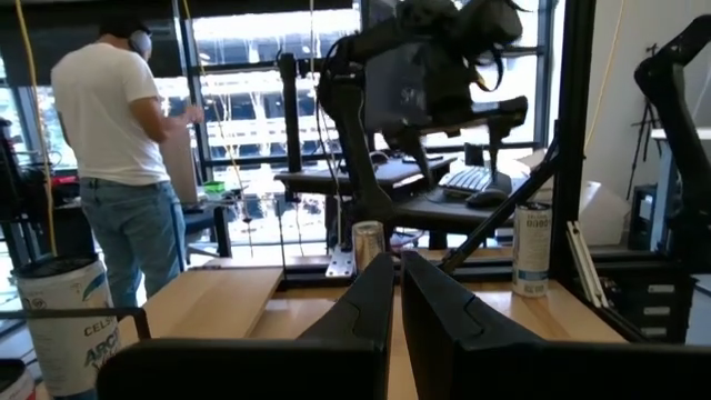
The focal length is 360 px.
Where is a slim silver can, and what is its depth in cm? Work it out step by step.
Pixel: (369, 235)
Endpoints: (352, 246), (384, 246)
Apparent span = 384 - 352 = 32 px
Actual span: about 5.9 cm
Distance from the camera = focal length * actual span / apparent span = 360 * 5.9 / 32 = 66.4 cm
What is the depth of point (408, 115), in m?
1.194
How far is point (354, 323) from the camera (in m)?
0.063
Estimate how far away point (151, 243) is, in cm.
146.9
